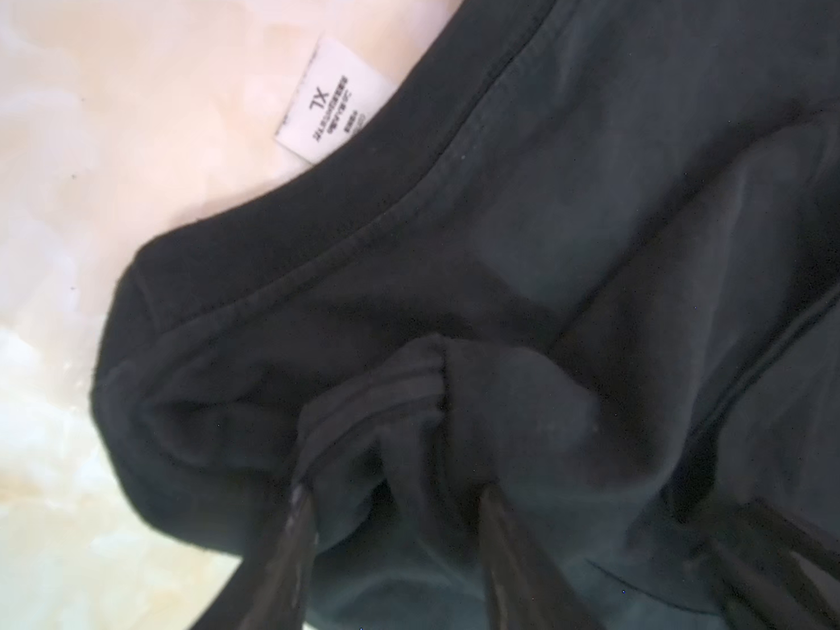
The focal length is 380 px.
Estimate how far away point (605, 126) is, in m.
0.109
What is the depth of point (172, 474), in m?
0.091
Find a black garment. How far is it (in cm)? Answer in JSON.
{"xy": [604, 285], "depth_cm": 11.5}
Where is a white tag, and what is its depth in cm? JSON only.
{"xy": [342, 91], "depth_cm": 10.4}
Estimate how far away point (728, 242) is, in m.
0.109
